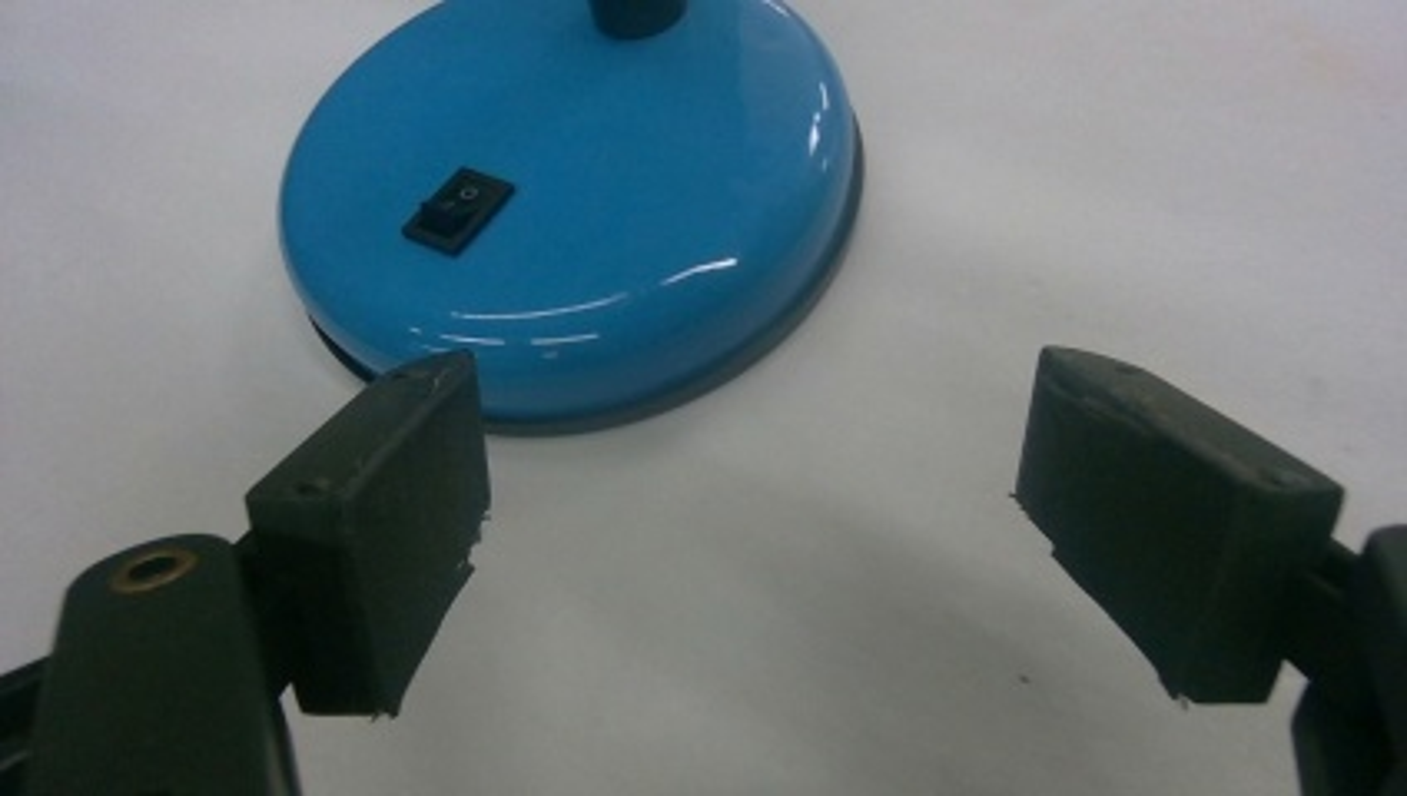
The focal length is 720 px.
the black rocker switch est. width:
20 mm
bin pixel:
bin not visible
